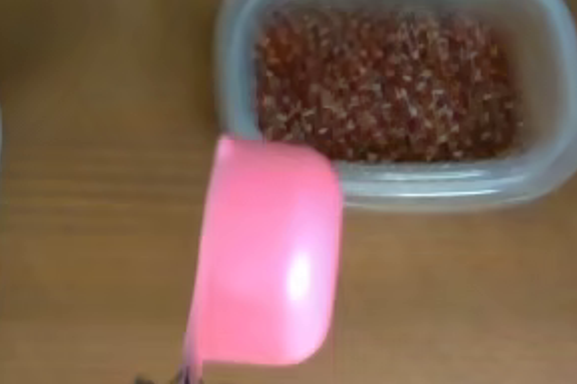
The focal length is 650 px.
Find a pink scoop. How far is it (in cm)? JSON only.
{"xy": [275, 201], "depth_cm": 10.6}
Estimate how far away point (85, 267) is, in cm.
34.4
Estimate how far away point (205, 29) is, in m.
0.383
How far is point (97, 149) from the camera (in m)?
0.362
